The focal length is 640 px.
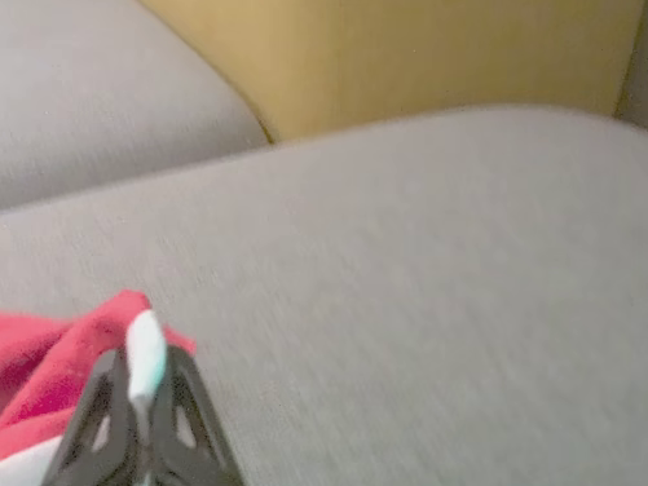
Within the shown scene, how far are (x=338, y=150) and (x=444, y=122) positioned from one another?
0.297 ft

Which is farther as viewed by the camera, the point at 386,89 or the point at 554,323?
the point at 386,89

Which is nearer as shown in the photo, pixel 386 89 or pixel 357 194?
pixel 357 194

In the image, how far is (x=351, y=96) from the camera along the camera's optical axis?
1.925ft

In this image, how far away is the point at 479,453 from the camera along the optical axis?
228mm

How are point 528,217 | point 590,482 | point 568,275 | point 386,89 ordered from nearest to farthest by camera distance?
point 590,482
point 568,275
point 528,217
point 386,89

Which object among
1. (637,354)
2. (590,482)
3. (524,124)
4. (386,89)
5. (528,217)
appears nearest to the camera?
(590,482)

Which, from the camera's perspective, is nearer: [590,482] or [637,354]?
[590,482]

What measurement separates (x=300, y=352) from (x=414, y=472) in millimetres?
67

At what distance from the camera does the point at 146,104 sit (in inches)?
24.20

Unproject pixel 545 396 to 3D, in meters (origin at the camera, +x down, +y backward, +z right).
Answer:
(0.055, -0.252, 0.076)

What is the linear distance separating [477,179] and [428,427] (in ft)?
0.642

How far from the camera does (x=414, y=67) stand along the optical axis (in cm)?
58.4

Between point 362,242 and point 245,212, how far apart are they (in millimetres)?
70

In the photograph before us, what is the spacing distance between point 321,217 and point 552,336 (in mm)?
128

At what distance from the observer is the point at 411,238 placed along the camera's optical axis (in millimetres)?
340

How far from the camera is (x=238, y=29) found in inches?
26.90

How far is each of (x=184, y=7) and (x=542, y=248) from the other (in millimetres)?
685

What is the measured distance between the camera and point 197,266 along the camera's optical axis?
316 mm

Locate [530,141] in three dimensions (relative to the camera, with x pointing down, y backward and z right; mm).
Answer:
(-60, -455, 122)

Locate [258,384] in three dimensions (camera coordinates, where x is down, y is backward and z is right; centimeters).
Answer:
(5.5, -24.8, -2.4)

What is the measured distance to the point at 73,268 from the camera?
1.037ft

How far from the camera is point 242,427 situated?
0.750ft
